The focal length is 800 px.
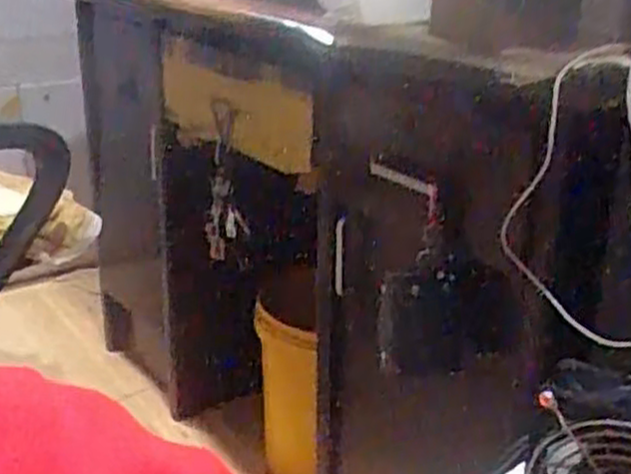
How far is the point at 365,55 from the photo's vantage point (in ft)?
2.46

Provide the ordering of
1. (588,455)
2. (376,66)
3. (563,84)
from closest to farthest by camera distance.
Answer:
(588,455) < (563,84) < (376,66)

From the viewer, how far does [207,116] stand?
3.756 feet

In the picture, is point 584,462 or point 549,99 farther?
point 549,99

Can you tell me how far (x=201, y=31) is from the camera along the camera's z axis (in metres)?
1.04

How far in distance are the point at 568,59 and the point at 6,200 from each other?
83.4cm

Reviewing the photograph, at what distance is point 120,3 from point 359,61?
25.44 inches

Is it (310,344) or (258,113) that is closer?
(258,113)

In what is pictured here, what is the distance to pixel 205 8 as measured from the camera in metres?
1.01

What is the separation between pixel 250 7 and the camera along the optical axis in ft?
2.93

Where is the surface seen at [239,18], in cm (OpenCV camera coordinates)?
(-8.9, -25.5, 92.7)

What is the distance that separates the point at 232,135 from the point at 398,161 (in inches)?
12.02

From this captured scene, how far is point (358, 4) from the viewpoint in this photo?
73.4cm

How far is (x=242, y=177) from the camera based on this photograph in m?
1.11

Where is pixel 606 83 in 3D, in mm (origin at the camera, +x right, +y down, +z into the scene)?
(208, -110, 576)

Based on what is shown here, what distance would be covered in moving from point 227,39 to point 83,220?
370 millimetres

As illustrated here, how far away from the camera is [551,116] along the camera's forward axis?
1.949 ft

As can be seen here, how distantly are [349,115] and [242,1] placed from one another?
7.73 inches

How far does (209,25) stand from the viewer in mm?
1015

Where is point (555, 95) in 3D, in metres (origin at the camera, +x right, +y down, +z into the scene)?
(0.171, -0.101, 0.575)

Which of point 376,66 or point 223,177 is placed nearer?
point 376,66

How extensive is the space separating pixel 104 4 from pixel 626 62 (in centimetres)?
95.9

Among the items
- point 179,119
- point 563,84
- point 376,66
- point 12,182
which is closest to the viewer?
point 563,84
